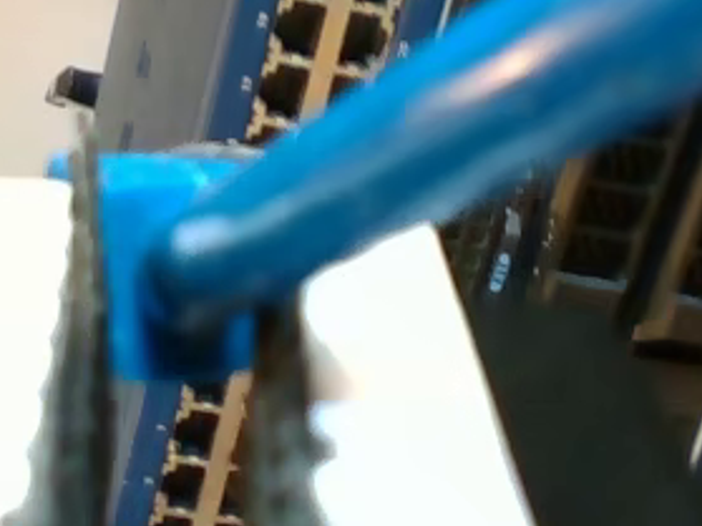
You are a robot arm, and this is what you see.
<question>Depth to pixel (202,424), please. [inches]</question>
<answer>Looks like 13.9 in.</answer>
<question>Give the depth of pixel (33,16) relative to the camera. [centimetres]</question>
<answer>Its depth is about 297.1 cm.</answer>
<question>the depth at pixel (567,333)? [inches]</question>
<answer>Looks like 3.7 in.</answer>
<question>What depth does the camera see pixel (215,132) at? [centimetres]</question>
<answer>It's about 32.6 cm away.</answer>
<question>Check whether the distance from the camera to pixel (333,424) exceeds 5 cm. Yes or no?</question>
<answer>yes</answer>
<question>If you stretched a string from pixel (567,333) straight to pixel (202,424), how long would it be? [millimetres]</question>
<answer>266 mm</answer>
